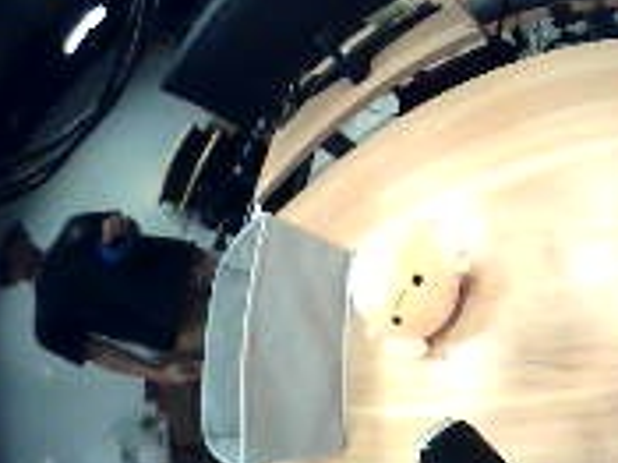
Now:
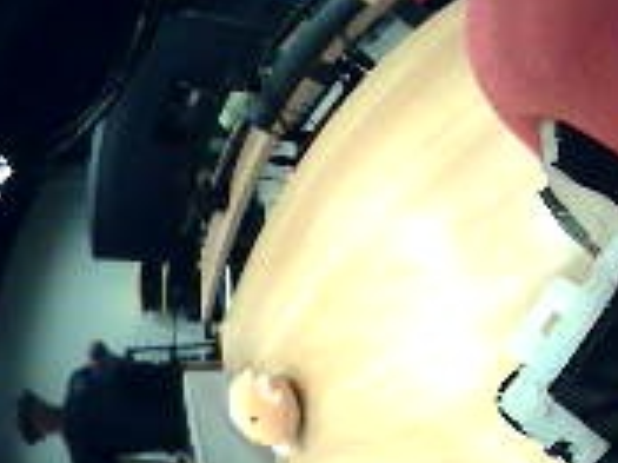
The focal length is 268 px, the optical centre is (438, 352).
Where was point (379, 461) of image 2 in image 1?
[612, 374]
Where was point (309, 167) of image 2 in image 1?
[524, 73]
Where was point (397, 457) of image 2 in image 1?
out of view
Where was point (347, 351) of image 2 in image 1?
[593, 240]
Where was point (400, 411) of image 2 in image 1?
out of view
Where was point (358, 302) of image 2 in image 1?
out of view
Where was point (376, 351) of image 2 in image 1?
out of view
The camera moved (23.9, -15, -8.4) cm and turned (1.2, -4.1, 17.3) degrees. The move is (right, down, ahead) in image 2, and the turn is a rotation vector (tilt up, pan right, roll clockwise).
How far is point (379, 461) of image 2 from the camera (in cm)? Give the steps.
In image 1: (612, 374)
Lens distortion: too large to triangulate
Depth ≈ 29.0 cm
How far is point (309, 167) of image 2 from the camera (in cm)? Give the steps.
In image 1: (524, 73)
Lens distortion: too large to triangulate
Depth ≈ 37.1 cm
